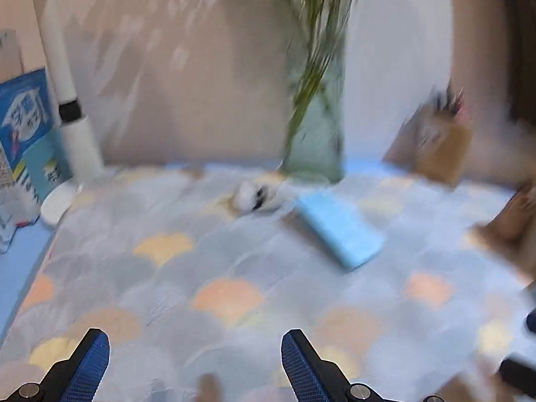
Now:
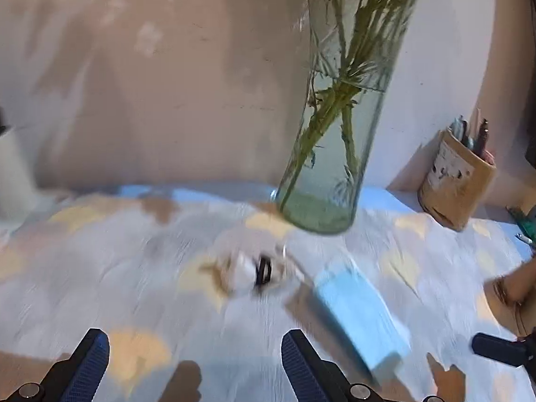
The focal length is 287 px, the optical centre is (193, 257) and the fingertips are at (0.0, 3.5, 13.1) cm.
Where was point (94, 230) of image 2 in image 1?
[144, 184]
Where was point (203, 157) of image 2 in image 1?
[225, 140]
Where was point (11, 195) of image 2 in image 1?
[84, 164]
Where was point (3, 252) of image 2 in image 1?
[76, 198]
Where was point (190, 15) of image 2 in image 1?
[206, 40]
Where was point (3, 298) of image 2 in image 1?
[75, 220]
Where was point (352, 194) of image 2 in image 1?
[337, 154]
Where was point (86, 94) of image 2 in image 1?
[139, 98]
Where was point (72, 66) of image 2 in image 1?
[128, 78]
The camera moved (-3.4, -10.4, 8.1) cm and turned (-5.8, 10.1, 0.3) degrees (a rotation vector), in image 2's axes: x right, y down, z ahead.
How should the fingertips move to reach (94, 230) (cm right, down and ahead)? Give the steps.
Same point in image 1: (144, 184)
Lens distortion: small
Corrected for the turn = (144, 184) rotated by (5.8, -10.1, -0.3) degrees = (87, 148)
Parallax in y = 148 − 230 = -82 px
Pixels from centre = 148 − 257 = -109 px
Depth = (focal length × move down − pixels from centre × move ahead) ÷ parallax = (287 × (-10.4) − (-109) × 8.1) ÷ (-82) = (-2984.8 − (-882.9)) ÷ (-82) = -2101.9 ÷ (-82) = 25.6 cm
Right of the camera ≈ -9.2 cm
Down from the camera ≈ -2.5 cm
Offset = (right, down, depth) − fingertips = (-9.2, -2.5, 25.6) − (0.0, 3.5, 13.1) = (-9.2, -6.0, 12.5) cm
Would closing now pinch that exact spot? no
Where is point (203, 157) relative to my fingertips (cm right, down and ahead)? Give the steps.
Same point in image 1: (225, 140)
Lens distortion: too large to triangulate
Estimated depth ≈ 30.6 cm
Right of the camera ≈ 1.1 cm
Down from the camera ≈ -11.2 cm
Offset = (right, down, depth) − fingertips = (1.1, -11.2, 30.6) − (0.0, 3.5, 13.1) = (1.1, -14.7, 17.5) cm
Would closing now pinch that exact spot? no
